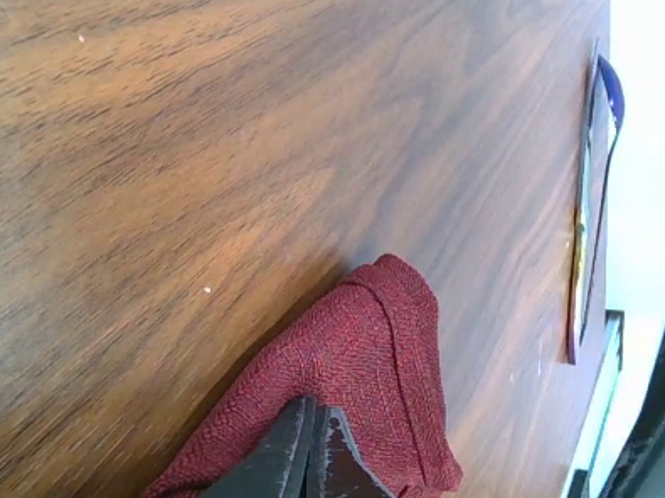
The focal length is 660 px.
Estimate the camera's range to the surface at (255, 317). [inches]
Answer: Its depth is about 5.6 in.
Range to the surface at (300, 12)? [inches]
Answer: That's 5.9 in.
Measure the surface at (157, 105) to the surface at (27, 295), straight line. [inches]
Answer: Best guess: 1.6 in.
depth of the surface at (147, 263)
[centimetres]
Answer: Looks like 11.5 cm.
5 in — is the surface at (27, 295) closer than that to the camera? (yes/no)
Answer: Yes.
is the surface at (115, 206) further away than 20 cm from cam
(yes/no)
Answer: No.
